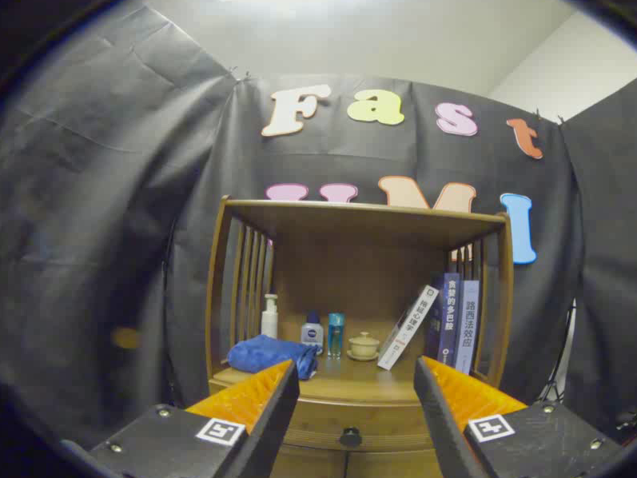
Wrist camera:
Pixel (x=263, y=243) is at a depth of 72 centimetres.
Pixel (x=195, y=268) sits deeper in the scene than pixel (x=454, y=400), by 73 centimetres.
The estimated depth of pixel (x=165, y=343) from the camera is 69 centimetres.
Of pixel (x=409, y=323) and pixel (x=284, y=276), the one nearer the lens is pixel (x=409, y=323).
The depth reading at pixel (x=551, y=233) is 78 centimetres.
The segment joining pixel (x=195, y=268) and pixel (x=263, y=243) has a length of 29 centimetres.
